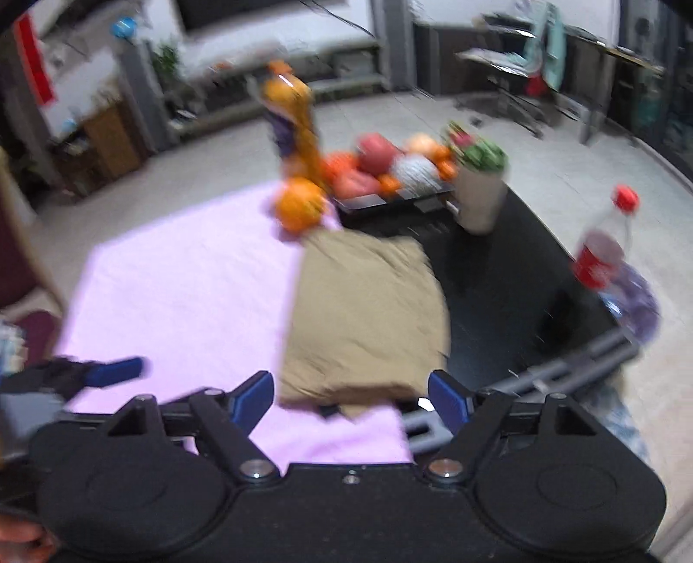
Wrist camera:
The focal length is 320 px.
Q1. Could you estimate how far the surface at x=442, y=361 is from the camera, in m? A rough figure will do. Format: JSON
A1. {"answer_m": 0.40}

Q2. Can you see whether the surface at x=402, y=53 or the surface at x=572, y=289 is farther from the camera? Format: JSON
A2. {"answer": "surface at x=402, y=53"}

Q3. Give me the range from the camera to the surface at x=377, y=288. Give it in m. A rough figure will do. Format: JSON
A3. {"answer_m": 0.47}

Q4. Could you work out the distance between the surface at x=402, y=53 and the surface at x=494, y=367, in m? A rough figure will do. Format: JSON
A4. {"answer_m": 2.41}

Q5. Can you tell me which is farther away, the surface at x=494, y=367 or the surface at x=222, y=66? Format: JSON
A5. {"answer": "surface at x=222, y=66"}

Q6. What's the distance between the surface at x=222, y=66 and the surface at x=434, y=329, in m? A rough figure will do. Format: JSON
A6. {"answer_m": 2.40}

